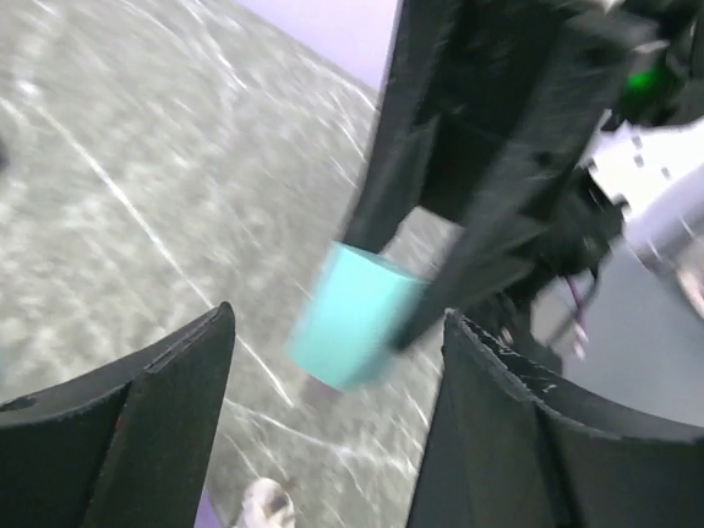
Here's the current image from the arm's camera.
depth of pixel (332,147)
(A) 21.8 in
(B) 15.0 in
(A)
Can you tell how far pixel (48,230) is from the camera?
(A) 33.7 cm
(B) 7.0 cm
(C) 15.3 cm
(A)
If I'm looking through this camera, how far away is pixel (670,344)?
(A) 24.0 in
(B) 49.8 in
(A)
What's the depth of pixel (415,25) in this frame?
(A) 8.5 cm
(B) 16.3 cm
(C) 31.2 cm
(B)
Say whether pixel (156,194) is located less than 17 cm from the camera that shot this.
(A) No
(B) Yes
(A)
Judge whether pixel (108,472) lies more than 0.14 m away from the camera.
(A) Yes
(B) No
(B)
